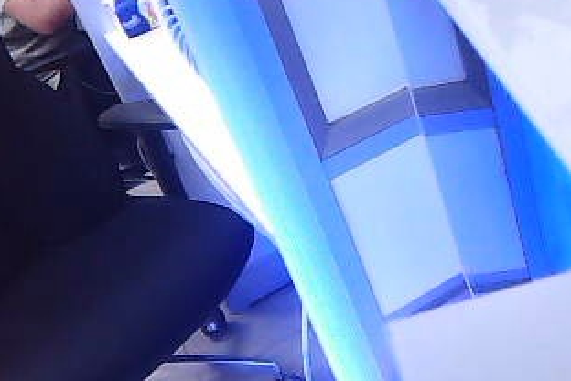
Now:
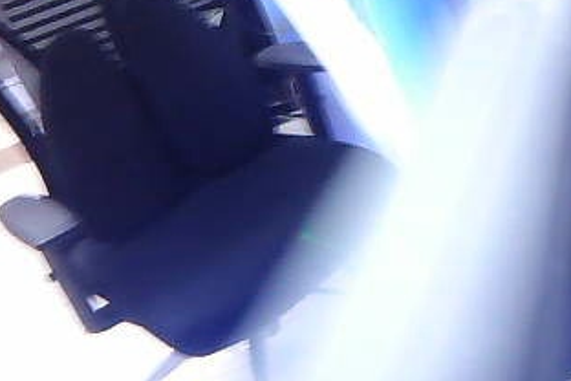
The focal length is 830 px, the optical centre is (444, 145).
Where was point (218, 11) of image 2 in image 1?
[55, 73]
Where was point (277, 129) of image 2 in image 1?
[127, 191]
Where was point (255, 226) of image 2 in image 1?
[105, 294]
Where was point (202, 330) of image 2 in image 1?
out of view
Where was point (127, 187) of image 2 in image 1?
out of view
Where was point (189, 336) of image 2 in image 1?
out of view
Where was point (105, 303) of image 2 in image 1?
out of view
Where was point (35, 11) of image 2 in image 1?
out of view
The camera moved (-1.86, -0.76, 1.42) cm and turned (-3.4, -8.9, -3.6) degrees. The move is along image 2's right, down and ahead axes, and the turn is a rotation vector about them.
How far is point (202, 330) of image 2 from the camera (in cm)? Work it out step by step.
Match in image 1: out of view, so can't triangulate
Depth by eye ≈ 120.7 cm
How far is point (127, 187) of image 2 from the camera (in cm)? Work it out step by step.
Match in image 1: out of view, so can't triangulate
Depth by eye ≈ 136.0 cm
